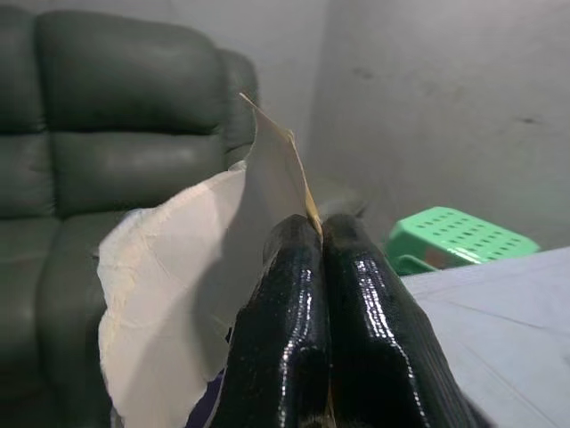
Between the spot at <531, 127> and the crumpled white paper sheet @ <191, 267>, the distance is 40.0 in.
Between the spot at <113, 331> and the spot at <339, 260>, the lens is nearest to the spot at <339, 260>.
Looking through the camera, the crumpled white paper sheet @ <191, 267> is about 5.1 in away.
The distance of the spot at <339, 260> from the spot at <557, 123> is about 40.0 in.
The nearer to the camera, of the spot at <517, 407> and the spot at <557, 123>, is the spot at <517, 407>.
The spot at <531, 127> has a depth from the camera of 34.7 in.
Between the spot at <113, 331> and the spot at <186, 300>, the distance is 1.0 in.
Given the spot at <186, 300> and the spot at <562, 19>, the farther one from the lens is the spot at <562, 19>.
